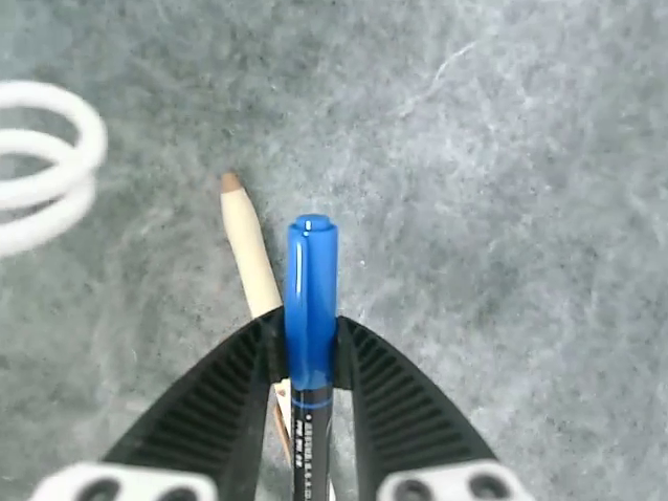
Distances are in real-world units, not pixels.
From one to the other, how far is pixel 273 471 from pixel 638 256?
0.158 meters

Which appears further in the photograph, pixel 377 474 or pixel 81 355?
pixel 81 355

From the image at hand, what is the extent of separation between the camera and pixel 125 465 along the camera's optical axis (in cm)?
7.7

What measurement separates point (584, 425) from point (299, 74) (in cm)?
16.9

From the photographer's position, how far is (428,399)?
0.097 meters

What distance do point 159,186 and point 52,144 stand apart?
0.035 m

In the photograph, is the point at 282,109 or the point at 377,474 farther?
the point at 282,109

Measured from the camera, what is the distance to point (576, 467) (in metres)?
0.189

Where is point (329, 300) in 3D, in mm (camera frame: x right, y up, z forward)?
(-1, -13, 119)

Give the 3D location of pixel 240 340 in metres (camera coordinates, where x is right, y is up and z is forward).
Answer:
(-0.022, -0.021, 0.113)

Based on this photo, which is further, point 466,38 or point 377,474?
point 466,38

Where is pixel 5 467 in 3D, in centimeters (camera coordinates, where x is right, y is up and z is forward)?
(-12.7, -8.4, 18.3)

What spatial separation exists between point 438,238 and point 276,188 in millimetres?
58

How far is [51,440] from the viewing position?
18.0cm

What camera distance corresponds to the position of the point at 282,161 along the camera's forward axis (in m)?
0.155

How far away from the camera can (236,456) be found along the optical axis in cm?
8.6

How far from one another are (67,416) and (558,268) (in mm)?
187

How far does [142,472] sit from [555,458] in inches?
6.71

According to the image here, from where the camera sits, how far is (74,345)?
170 millimetres

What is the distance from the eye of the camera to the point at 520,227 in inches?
6.40

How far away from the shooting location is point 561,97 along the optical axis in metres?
0.152
